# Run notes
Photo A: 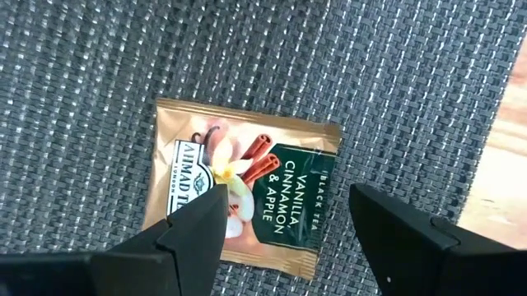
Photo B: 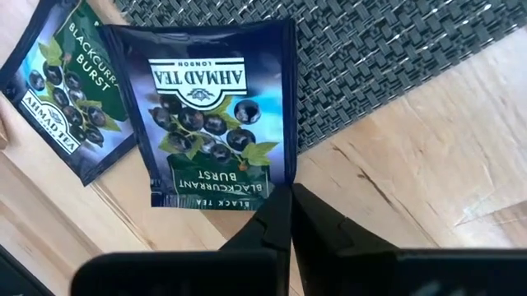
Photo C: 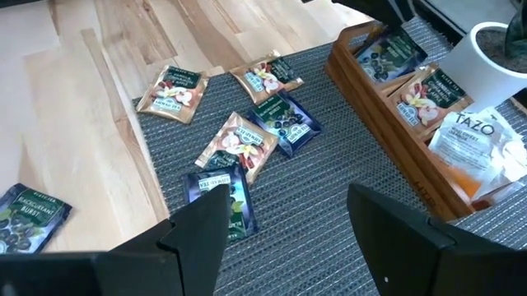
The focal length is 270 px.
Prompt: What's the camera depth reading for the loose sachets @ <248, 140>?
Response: 0.301 m

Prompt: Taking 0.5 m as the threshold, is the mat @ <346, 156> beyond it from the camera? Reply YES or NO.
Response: NO

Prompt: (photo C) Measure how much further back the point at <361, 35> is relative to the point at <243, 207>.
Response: 0.071 m

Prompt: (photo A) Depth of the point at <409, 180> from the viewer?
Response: 0.116 m

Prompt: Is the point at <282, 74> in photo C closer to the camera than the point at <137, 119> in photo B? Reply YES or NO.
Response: NO

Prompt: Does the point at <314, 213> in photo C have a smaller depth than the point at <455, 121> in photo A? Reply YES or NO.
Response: NO

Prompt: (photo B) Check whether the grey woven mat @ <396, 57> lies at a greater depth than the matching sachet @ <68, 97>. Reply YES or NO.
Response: NO

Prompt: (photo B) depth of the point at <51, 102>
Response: 0.113 m

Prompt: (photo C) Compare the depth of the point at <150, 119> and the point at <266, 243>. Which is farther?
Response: the point at <150, 119>

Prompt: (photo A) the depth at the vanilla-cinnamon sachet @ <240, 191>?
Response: 0.116 m

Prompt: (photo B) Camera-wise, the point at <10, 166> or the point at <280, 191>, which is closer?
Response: the point at <280, 191>

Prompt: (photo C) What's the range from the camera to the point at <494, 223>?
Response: 0.291 m

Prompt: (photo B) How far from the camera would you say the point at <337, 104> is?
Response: 0.082 m

